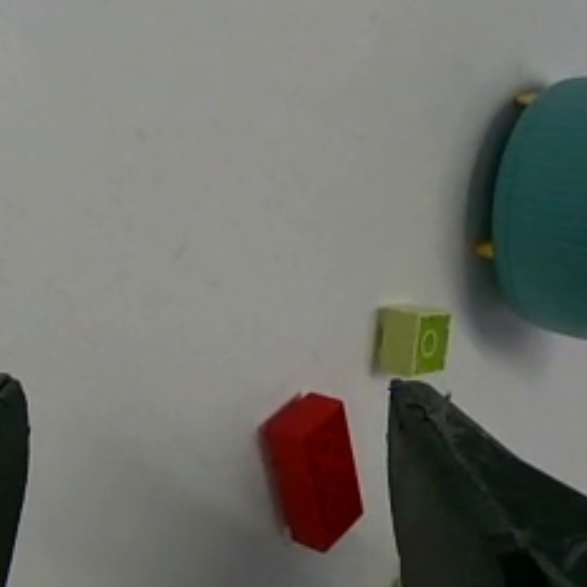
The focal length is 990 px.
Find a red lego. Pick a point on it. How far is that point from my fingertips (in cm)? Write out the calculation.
Where the fingertips would meet: pixel (205, 400), depth ≈ 14.9 cm
Red lego: pixel (306, 432), depth ≈ 42.4 cm
Forward = object depth - fingertip depth = 42.4 - 14.9 = 27.5 cm
Right of the fingertips ≈ 3.3 cm
Down from the fingertips ≈ 4.4 cm
Straight-line distance = √(forward² + right² + down²) = √(27.5² + 3.3² + 4.4²) = 28.0 cm
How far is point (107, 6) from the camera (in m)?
0.336
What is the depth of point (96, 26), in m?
0.334
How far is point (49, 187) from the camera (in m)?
0.330
